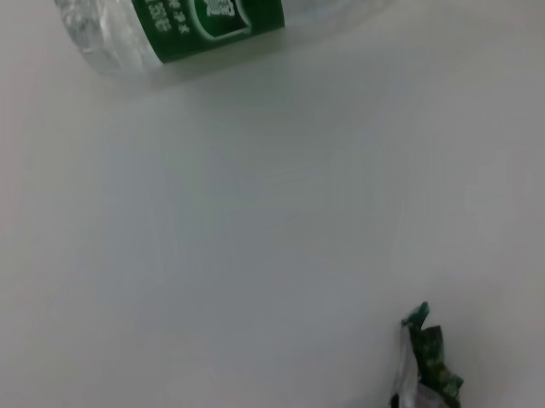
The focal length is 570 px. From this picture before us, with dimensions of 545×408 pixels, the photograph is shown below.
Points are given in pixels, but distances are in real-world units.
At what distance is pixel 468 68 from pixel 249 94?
0.093 meters

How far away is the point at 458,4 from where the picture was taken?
24.9 cm

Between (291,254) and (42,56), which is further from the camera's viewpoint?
(42,56)

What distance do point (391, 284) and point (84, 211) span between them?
5.11 inches

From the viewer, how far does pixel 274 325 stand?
0.221 metres

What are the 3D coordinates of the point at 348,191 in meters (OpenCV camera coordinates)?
(0.031, -0.005, 0.231)

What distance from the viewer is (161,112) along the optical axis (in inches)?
9.90

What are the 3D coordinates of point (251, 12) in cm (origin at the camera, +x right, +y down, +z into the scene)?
(-0.8, -7.1, 21.3)

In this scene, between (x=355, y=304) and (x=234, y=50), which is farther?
(x=234, y=50)

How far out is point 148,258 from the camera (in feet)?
0.767

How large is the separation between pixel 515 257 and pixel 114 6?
0.174 meters

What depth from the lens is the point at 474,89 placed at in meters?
0.237

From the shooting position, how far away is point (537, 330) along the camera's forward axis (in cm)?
20.9

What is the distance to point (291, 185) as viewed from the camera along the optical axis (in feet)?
0.770

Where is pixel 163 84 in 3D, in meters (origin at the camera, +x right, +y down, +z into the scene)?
(-0.049, -0.053, 0.255)

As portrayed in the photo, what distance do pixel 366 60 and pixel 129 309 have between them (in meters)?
0.143

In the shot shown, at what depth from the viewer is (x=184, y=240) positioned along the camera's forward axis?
23.4 centimetres

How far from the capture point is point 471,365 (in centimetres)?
20.9

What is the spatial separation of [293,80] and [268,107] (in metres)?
0.016

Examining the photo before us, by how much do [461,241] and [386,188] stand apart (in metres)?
0.035
